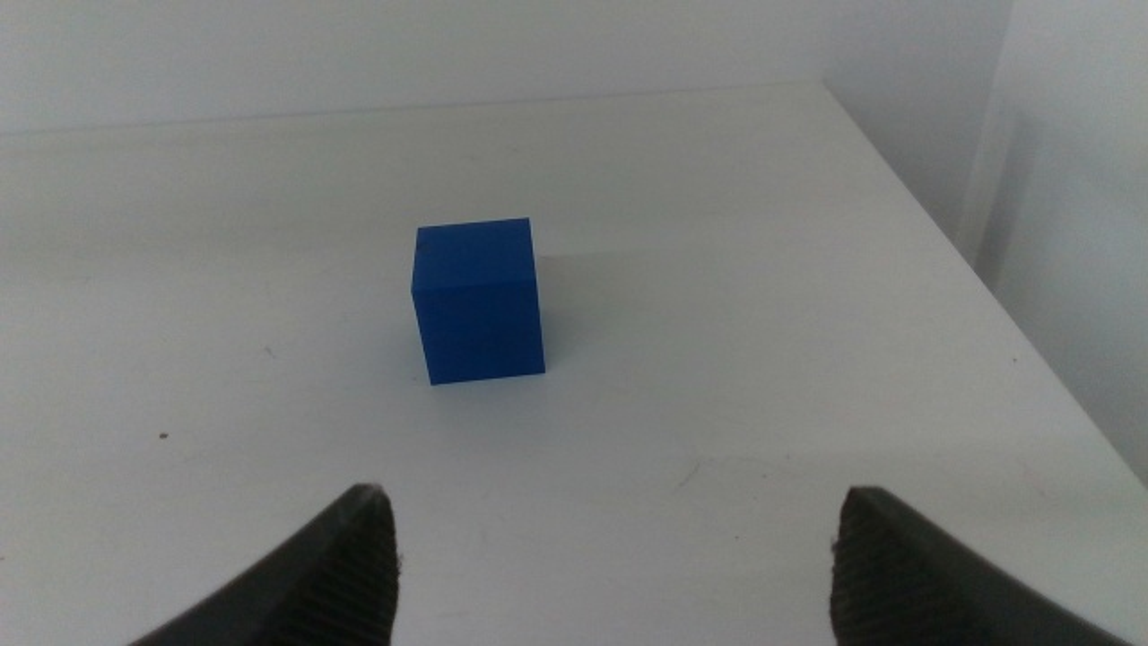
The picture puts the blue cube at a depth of 32.9 cm.
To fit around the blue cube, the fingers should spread 5.0 cm.
